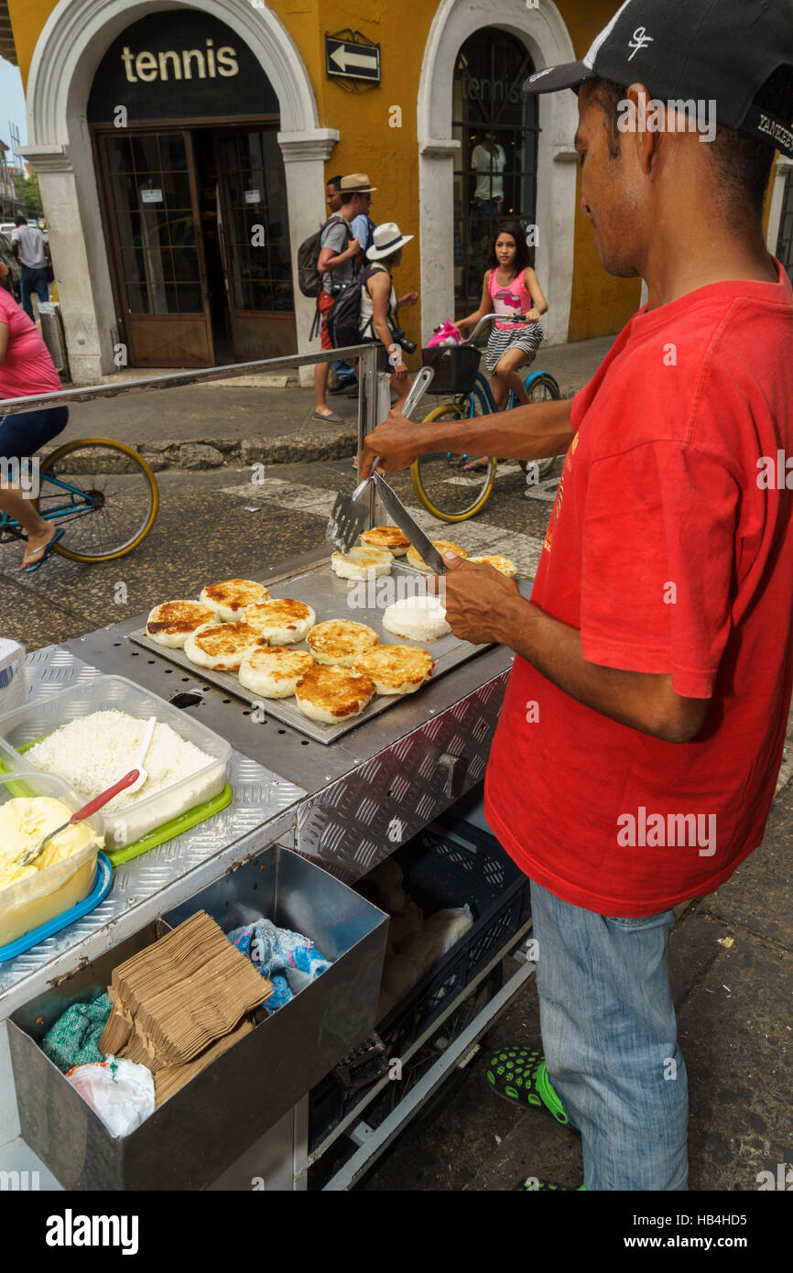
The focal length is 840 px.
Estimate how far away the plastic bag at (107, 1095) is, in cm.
124.9
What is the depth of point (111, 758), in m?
1.69
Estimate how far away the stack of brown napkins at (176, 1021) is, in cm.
132.3
